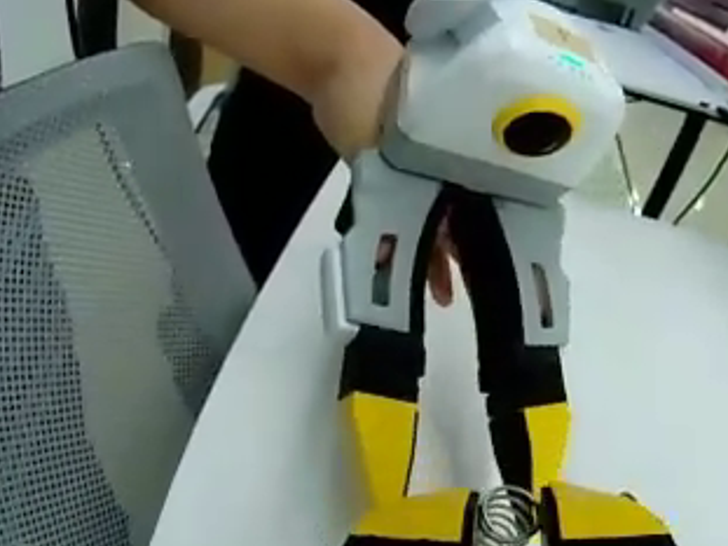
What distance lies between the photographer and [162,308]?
0.864 ft

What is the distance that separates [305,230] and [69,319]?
21.8cm

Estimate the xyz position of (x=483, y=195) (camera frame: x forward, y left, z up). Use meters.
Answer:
(0.184, -0.045, 0.030)

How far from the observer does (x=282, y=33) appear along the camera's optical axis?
9.05 inches

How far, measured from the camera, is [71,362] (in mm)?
203

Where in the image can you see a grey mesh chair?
[5, 420]

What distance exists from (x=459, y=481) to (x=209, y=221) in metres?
0.209

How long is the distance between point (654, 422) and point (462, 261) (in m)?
0.189

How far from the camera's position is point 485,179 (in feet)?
0.559

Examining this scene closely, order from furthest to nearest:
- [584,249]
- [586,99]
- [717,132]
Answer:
[717,132]
[584,249]
[586,99]

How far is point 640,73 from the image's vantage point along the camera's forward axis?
448 millimetres

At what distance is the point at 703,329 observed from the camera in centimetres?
34.8

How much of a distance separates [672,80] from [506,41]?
46.4cm

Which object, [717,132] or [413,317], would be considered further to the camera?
[717,132]

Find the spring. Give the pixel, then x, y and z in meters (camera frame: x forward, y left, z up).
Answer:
(502,514), at (0.115, -0.033, -0.063)

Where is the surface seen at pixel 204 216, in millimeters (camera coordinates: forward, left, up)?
(296, 100, 34)

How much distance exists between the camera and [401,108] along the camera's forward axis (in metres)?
0.153

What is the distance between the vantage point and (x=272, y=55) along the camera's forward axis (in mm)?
237

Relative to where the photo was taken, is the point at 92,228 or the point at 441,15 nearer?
the point at 441,15
